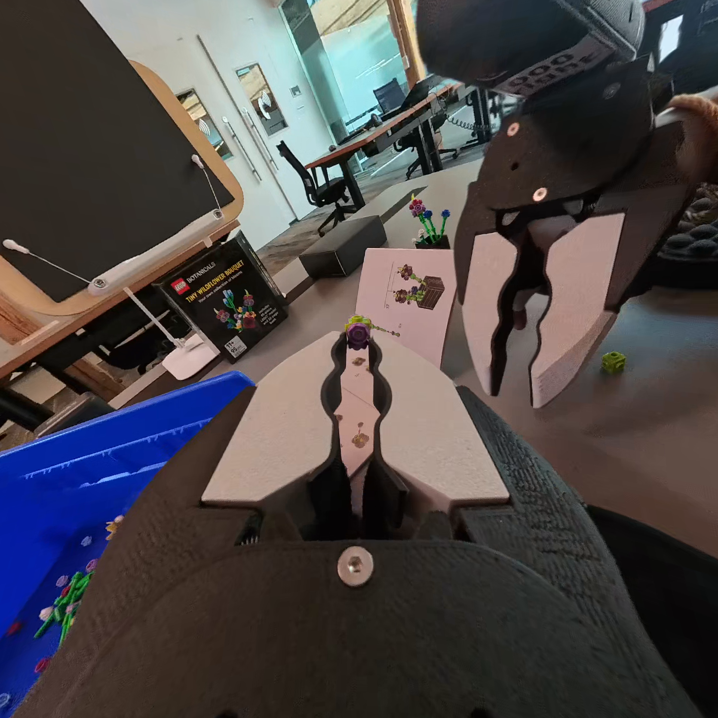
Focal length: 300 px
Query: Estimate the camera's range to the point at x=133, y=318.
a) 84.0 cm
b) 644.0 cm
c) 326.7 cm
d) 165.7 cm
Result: d
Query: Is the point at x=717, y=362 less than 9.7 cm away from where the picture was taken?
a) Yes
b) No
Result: b
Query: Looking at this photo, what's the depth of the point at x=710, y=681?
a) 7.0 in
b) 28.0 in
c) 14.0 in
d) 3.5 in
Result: d
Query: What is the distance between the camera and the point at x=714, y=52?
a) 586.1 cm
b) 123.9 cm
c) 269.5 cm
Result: b
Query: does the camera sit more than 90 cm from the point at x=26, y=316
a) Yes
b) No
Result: a
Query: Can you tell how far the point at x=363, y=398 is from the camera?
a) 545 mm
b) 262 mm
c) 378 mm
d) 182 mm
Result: b
